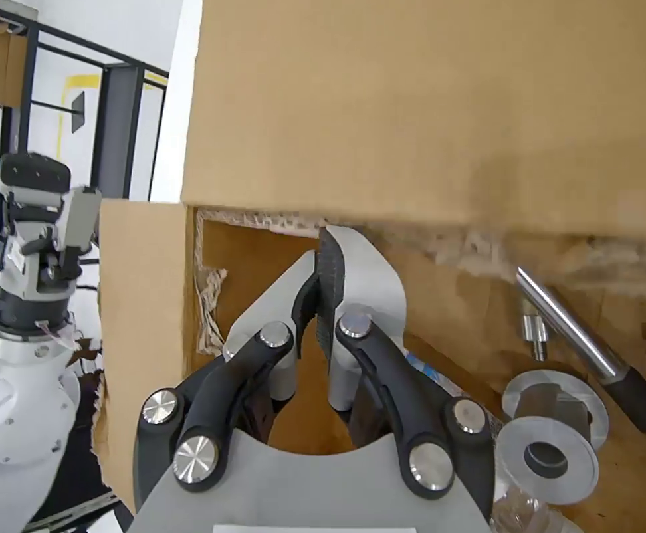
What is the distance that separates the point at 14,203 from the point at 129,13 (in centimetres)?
237.7

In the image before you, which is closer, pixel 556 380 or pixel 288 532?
pixel 288 532

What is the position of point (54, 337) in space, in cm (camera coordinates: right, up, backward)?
(-23.8, -6.4, -27.8)

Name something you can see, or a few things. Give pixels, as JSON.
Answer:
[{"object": "steel rod", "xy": [581, 329]}, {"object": "metal ring", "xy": [549, 452]}]

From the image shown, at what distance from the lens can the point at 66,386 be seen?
312mm

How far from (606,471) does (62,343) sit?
16.90 inches

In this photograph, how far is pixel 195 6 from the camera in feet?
1.246

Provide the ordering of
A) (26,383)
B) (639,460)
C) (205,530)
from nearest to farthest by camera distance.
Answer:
(205,530) → (639,460) → (26,383)

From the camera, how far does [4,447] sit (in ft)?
0.866

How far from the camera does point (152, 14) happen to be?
1.694 meters

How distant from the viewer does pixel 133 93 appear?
1104 millimetres

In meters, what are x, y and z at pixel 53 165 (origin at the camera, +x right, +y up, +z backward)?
(-0.267, 0.098, -0.299)

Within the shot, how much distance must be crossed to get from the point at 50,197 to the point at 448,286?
1.213ft

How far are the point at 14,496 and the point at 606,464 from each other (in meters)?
0.482

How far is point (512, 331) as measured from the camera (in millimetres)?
213

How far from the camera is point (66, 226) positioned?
23.2 cm

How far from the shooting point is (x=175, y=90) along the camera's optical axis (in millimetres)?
418

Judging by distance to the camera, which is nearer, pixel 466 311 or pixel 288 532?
pixel 288 532
